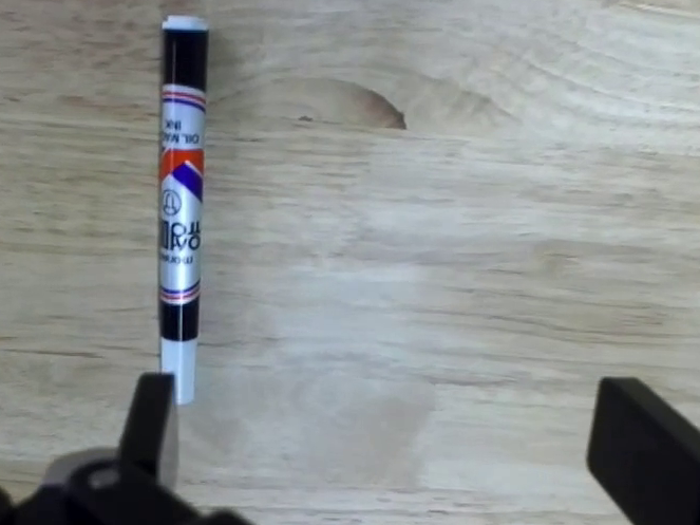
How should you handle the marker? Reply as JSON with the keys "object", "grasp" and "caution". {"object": "marker", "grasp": "close the fingers across the middle of the barrel, from its two long sides", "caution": "grip gently and avoid pulling the cap off, since the ink could stain"}
How much distance separates the camera from the spot @ (380,111)? No need to be exact. Maybe 30 centimetres.
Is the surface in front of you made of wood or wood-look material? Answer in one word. Yes
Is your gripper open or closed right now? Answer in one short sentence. My gripper is open.
